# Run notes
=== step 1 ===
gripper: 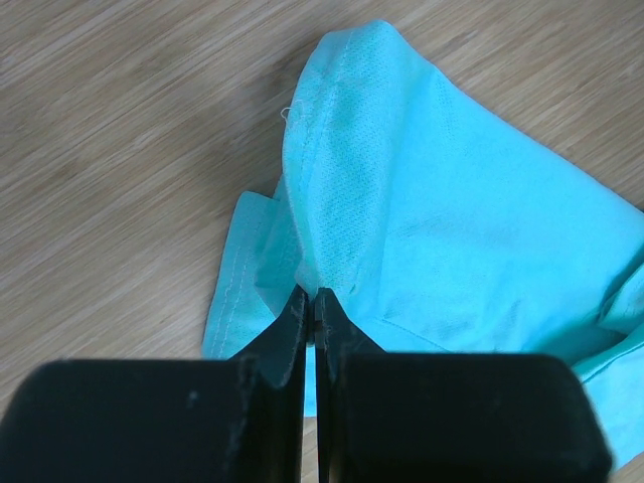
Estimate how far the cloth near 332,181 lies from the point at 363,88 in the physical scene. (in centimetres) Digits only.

3.9

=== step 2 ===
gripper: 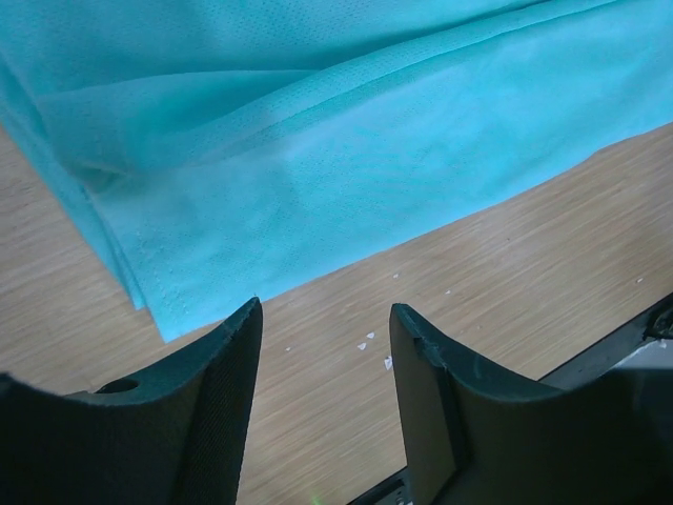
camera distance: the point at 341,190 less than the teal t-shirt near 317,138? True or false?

false

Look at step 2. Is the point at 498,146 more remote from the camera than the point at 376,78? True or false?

true

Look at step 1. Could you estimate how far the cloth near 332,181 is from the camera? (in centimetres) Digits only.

15.6

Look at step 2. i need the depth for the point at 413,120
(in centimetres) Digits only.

18.5

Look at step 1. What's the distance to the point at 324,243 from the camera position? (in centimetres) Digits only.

15.6

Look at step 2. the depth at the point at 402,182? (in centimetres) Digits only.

20.5

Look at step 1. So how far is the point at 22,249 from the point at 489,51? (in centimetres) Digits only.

24.4

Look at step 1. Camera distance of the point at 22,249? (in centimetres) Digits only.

17.5

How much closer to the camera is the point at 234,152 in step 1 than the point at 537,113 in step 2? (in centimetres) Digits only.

3.3

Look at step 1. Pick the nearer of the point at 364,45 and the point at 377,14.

point at 364,45

